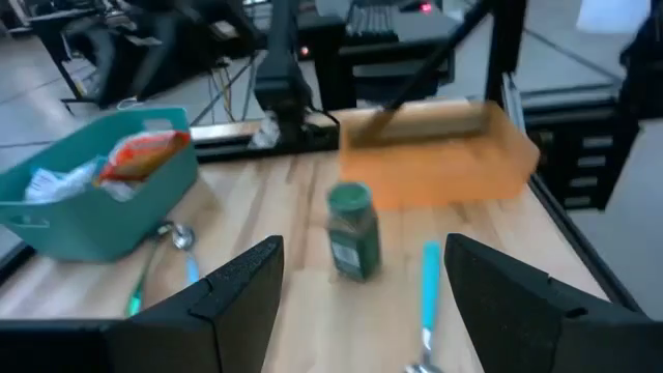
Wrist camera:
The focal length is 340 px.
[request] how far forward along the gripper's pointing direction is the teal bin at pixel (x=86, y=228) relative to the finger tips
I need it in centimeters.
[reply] The teal bin at pixel (x=86, y=228) is 26.9 cm ahead.
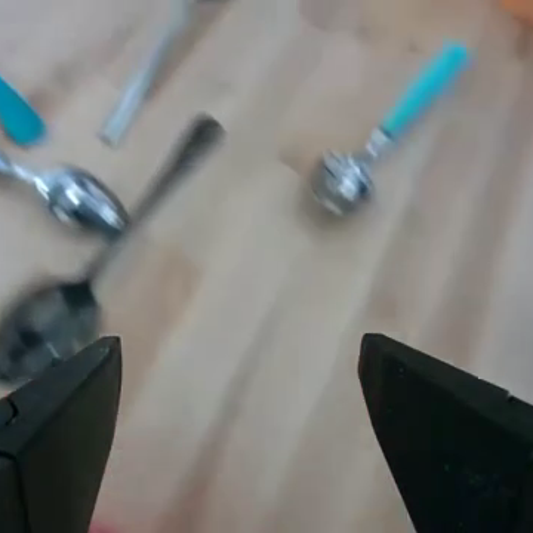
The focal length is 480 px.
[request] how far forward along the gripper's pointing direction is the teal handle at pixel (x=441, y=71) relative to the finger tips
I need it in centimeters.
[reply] The teal handle at pixel (x=441, y=71) is 28.0 cm ahead.
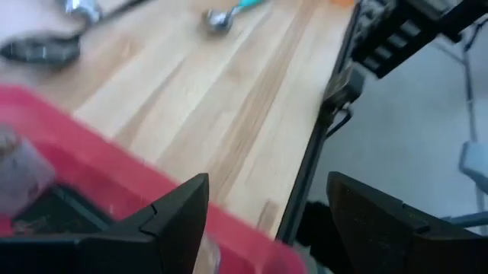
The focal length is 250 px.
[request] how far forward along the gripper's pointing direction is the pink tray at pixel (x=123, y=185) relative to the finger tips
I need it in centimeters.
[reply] The pink tray at pixel (x=123, y=185) is 9.4 cm ahead.
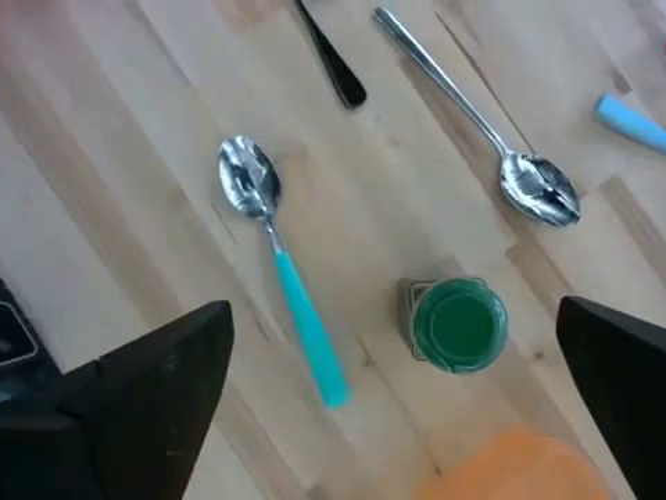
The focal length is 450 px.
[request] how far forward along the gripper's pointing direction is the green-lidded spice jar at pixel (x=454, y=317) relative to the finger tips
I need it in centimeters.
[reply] The green-lidded spice jar at pixel (x=454, y=317) is 8.9 cm ahead.
